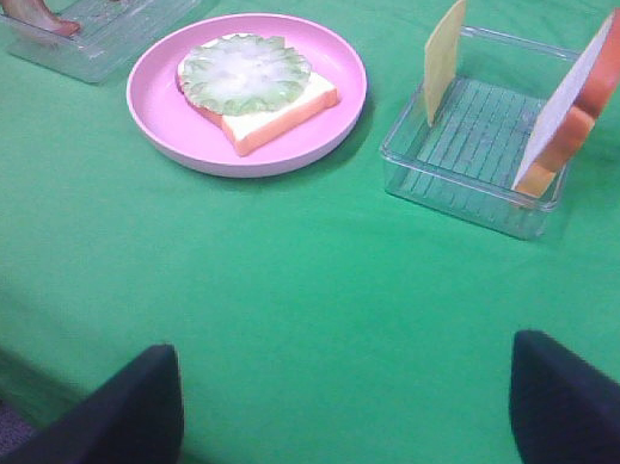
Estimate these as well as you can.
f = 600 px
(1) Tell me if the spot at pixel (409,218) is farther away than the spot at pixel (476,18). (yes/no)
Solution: No
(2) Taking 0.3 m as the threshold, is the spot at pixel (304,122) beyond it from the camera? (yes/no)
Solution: Yes
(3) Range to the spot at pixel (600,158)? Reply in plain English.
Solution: About 0.490 m from the camera.
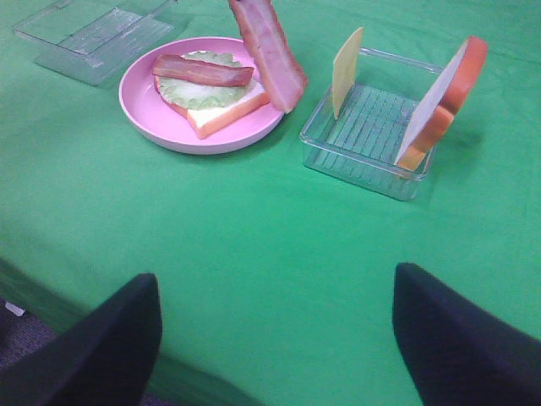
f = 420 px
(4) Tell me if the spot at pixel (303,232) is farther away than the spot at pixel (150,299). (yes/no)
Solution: Yes
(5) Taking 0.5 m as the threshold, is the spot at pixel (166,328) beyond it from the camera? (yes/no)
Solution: No
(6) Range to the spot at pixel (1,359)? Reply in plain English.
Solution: About 0.979 m from the camera.
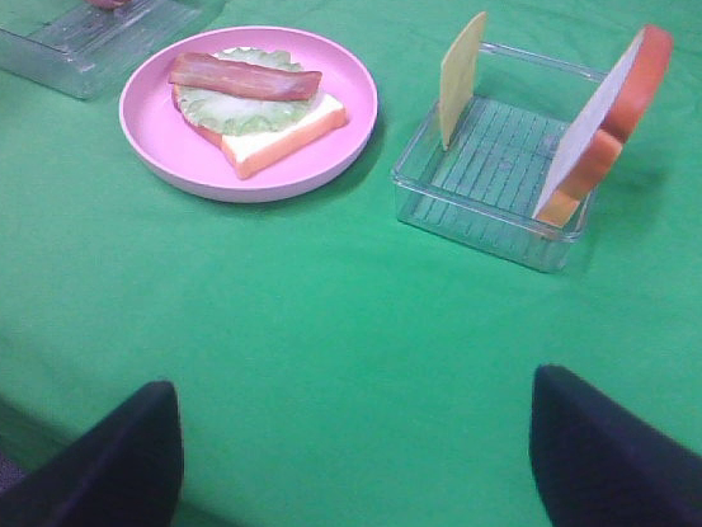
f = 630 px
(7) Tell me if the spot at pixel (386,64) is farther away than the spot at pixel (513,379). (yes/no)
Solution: Yes
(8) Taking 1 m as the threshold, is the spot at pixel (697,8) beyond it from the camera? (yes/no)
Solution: No
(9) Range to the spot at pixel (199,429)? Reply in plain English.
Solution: About 0.361 m from the camera.
